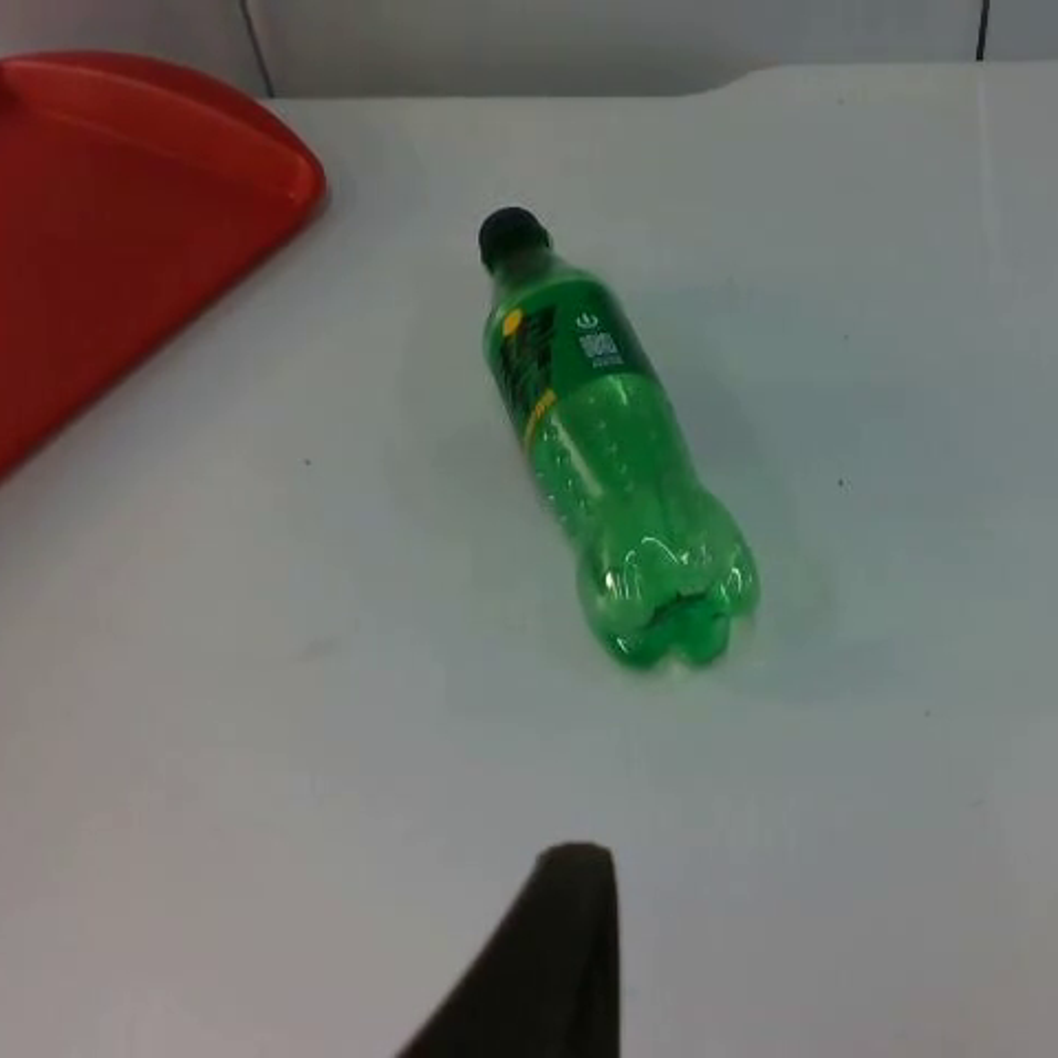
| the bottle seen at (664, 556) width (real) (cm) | 5.6 |
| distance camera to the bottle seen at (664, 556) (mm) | 449 |
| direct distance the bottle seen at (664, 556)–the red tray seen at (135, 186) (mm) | 397 |
